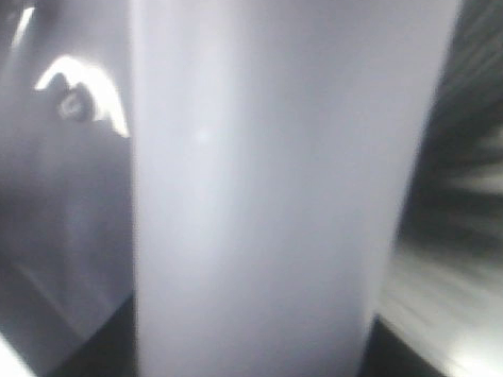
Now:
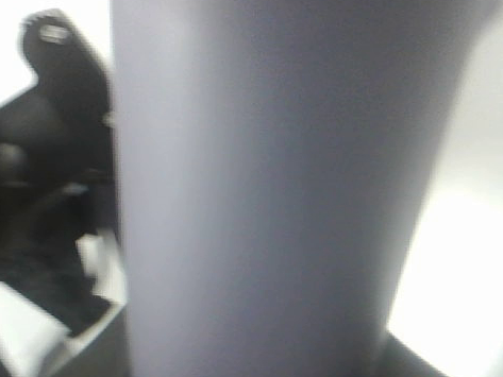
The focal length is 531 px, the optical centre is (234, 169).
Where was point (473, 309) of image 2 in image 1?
out of view
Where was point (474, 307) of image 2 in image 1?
out of view
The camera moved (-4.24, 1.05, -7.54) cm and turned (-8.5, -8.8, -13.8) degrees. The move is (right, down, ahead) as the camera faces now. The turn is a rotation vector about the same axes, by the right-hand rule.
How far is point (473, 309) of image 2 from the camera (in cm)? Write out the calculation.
Match in image 1: out of view, so can't triangulate
Estimated depth ≈ 17.7 cm
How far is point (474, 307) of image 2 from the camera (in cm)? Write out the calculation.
Match in image 1: out of view, so can't triangulate
Estimated depth ≈ 17.7 cm
